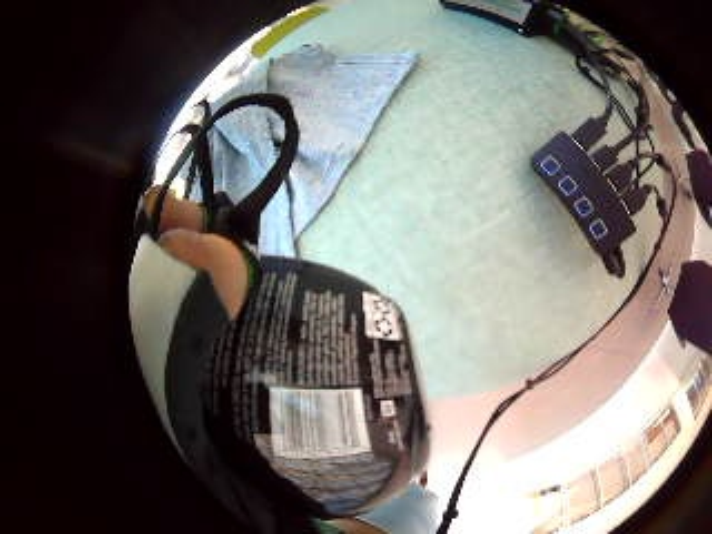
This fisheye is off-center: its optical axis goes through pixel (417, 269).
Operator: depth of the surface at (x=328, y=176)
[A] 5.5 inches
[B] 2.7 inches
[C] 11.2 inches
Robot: A
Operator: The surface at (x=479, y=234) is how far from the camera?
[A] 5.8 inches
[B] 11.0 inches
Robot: A
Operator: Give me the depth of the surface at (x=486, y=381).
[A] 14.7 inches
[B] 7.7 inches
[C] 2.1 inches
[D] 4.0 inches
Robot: B
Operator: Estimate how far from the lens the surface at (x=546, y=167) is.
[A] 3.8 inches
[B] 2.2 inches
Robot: A
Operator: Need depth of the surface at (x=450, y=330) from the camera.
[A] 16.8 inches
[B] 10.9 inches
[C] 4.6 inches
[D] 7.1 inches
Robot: D
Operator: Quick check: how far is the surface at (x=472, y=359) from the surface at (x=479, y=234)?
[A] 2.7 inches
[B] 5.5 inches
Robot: B
